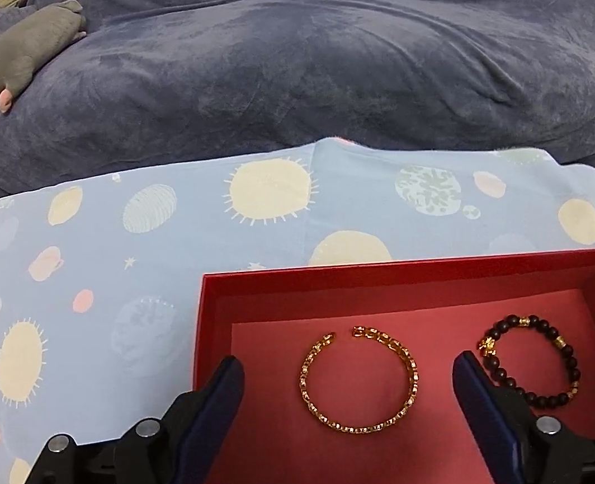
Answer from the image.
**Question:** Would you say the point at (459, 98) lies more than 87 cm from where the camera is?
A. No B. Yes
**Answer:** A.

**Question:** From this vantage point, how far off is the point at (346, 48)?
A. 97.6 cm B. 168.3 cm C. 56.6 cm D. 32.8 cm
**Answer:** C.

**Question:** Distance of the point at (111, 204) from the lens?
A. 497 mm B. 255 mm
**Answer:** B.

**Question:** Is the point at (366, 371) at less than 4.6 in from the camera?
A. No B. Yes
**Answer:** A.

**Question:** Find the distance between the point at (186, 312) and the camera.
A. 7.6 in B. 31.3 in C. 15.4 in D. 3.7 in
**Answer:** A.

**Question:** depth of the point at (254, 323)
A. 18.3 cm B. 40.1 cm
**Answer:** A.

